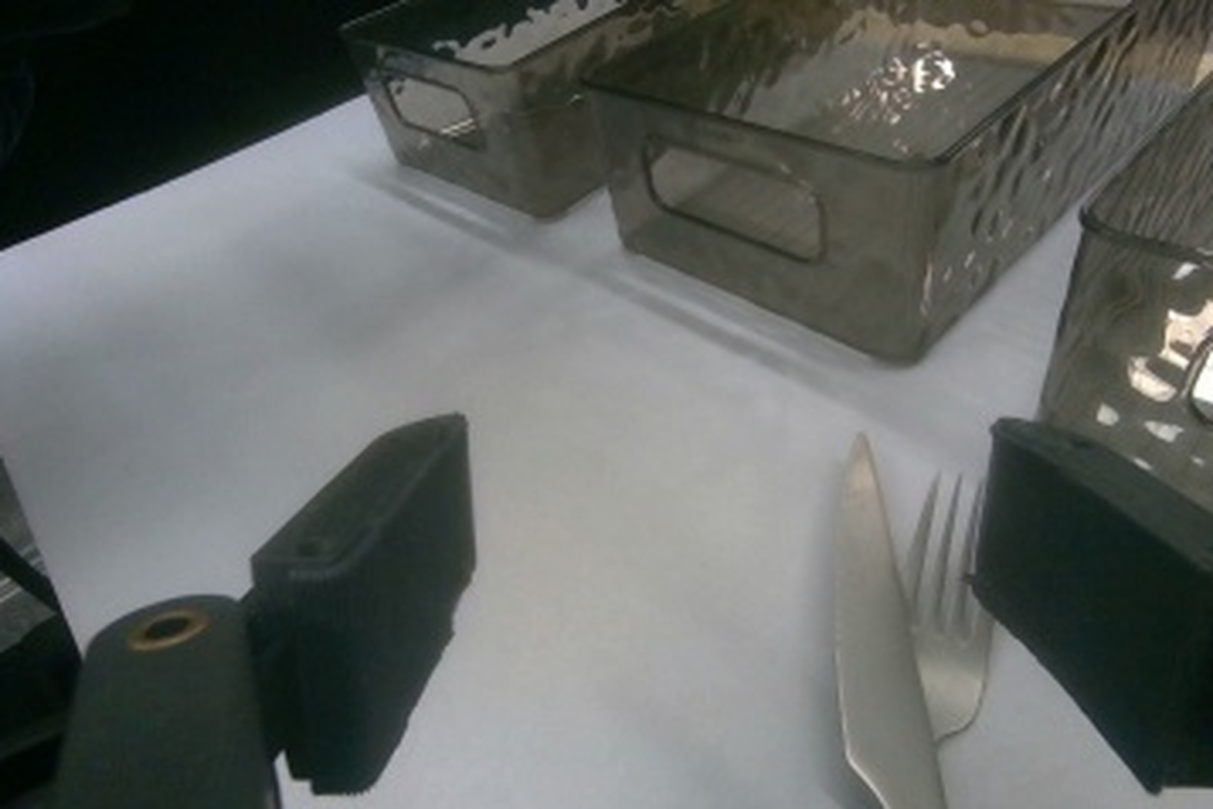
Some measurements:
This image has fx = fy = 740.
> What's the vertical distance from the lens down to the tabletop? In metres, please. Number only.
0.181
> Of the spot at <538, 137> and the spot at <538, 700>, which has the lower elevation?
spot at <538, 700>
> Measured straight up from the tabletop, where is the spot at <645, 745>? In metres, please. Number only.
0.000
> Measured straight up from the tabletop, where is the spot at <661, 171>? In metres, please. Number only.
0.047
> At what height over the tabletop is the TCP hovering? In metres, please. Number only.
0.097
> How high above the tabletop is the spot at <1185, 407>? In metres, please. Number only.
0.035
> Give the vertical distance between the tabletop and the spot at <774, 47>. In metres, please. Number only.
0.047
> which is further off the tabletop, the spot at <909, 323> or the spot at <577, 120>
spot at <577, 120>
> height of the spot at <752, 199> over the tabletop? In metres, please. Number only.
0.037
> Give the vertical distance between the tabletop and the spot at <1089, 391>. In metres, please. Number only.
0.029
